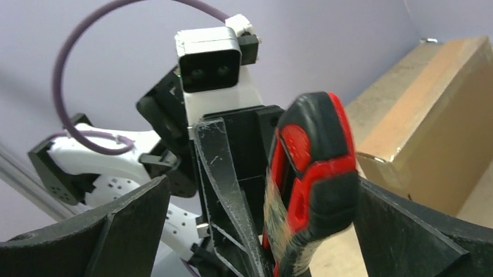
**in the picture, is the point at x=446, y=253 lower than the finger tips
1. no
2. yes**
2.

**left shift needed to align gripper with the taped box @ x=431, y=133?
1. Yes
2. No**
2.

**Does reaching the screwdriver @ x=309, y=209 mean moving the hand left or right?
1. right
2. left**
1.

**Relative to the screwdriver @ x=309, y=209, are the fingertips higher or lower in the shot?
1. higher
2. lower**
1.

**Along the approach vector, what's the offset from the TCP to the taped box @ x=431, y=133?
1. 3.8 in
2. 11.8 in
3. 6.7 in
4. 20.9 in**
3.

